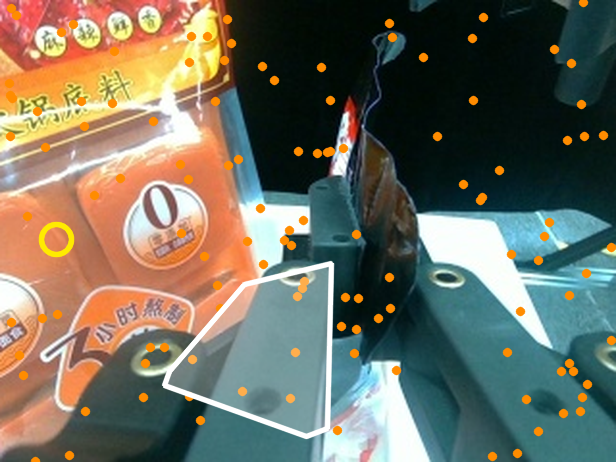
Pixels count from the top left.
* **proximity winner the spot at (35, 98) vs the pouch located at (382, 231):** The pouch located at (382, 231)
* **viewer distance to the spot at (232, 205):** 19 centimeters
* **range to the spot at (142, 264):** 17 centimeters
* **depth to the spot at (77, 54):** 14 centimeters
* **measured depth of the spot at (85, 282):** 15 centimeters
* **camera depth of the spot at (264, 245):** 23 centimeters
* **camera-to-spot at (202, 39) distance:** 17 centimeters
